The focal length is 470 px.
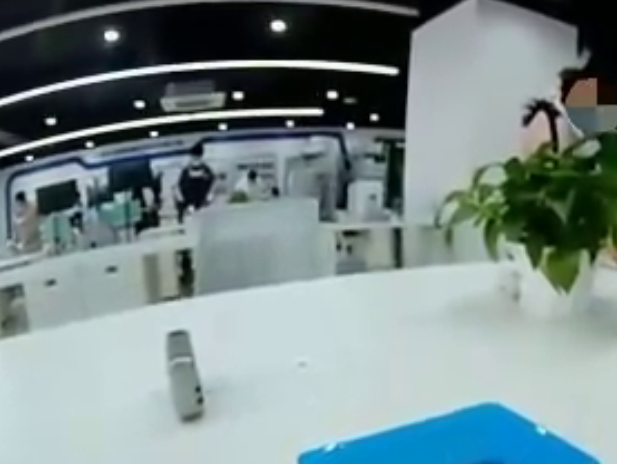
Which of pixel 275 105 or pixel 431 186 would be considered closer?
pixel 431 186

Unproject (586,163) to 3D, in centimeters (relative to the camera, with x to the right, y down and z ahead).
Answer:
(43.2, -13.0, 66.3)

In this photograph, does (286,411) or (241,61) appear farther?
(241,61)

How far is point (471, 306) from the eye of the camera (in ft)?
2.692

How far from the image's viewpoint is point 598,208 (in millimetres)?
618

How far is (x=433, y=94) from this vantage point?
3311mm

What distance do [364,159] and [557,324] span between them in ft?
14.965

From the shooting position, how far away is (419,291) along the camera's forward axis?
38.21 inches

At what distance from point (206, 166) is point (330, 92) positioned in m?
1.521

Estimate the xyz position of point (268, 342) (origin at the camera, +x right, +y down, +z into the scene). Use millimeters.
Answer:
(-65, 164, 715)

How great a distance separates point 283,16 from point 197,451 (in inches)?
160.11

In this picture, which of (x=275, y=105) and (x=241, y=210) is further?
(x=275, y=105)

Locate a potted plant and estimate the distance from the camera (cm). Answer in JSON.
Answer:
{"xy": [562, 206], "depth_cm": 61.6}

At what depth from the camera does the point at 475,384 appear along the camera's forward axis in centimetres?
48.3

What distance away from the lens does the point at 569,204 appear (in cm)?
58.5

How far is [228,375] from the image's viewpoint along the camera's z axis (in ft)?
1.952

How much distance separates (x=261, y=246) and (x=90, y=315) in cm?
127.3

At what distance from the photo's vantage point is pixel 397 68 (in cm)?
474.0
